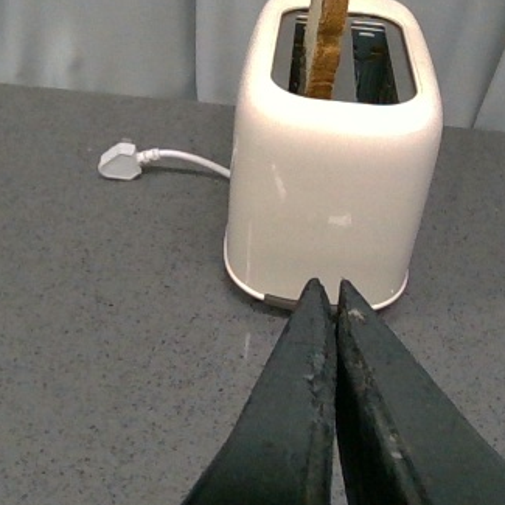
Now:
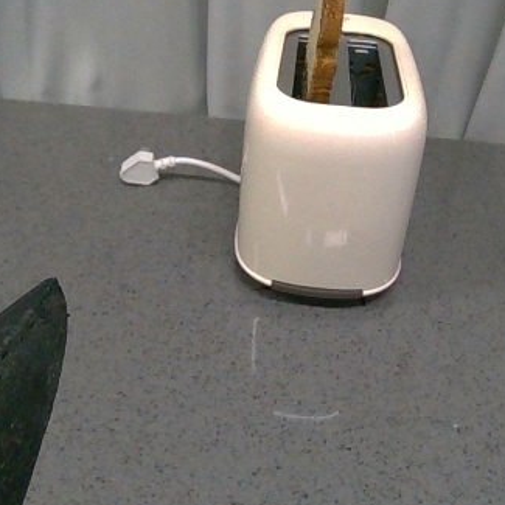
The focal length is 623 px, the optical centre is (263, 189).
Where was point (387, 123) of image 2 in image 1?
[397, 122]
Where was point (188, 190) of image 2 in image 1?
[174, 185]
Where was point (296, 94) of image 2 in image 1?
[293, 84]
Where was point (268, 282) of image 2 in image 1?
[260, 295]
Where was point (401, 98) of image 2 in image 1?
[413, 93]
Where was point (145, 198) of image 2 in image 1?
[126, 194]
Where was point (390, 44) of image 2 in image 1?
[400, 27]
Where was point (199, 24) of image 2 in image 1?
[187, 0]
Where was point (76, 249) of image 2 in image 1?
[48, 254]
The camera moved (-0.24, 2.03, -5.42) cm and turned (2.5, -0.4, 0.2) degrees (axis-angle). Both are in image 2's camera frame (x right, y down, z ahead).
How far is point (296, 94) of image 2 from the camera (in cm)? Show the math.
Same point in image 1: (293, 84)
Lens distortion: small
Without the rotation = (293, 84) rotated by (-2.5, 0.4, -0.2) degrees = (297, 112)
Disparity in y = 112 − 94 = 18 px
Pixels from centre = 112 − 189 = -77 px
Depth = (focal length × move down − pixels from centre × move ahead) ÷ disparity = (623 × 2.03 − (-77) × (-5.42)) ÷ 18 = (1264.69 − 417.34) ÷ 18 = 847.35 ÷ 18 = 47.1 cm
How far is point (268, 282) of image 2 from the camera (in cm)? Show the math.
Same point in image 1: (260, 295)
Lens distortion: small
Without the rotation = (260, 295) rotated by (-2.5, 0.4, -0.2) degrees = (265, 323)
Disparity in y = 323 − 282 = 41 px
Pixels from centre = 323 − 189 = 134 px
Depth = (focal length × move down − pixels from centre × move ahead) ÷ disparity = (623 × 2.03 − 134 × (-5.42)) ÷ 41 = (1264.69 − (-726.28)) ÷ 41 = 1990.97 ÷ 41 = 48.6 cm
